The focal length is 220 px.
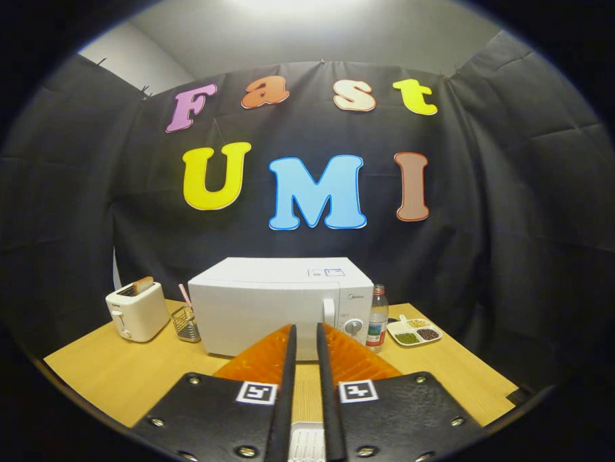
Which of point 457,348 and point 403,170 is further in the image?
point 403,170

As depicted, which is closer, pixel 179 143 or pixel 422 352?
pixel 422 352

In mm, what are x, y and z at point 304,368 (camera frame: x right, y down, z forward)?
(-7, 360, 413)

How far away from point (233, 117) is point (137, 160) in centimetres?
56.7

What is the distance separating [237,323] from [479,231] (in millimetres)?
890

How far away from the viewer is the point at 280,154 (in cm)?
80.9

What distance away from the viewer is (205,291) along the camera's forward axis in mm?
422

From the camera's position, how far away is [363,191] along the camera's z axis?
782mm

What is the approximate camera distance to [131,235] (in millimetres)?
824

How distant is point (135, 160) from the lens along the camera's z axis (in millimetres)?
827

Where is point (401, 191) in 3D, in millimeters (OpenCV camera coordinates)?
(353, -172, 772)

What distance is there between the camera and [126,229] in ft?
2.69

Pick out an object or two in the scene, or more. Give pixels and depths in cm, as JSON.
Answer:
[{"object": "snack dish", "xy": [415, 332], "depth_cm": 53.9}, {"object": "toaster", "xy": [135, 311], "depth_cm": 43.4}, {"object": "bottle", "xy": [376, 318], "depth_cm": 46.2}, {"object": "door handle", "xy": [329, 311], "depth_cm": 40.6}, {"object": "table", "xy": [444, 378], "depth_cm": 30.9}]

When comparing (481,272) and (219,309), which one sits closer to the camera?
(219,309)

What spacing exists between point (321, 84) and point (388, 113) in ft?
1.10

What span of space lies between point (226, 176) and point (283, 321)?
26.48 inches

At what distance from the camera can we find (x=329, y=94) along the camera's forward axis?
0.79 metres

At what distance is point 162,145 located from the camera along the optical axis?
0.84 meters
